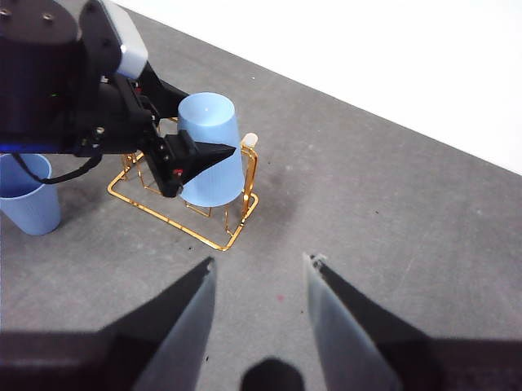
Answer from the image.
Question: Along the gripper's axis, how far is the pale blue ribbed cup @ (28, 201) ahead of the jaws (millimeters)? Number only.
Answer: 314

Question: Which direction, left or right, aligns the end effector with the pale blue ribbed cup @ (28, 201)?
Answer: left

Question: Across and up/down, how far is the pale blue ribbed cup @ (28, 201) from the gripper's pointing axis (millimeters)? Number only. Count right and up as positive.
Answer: (-299, -104)

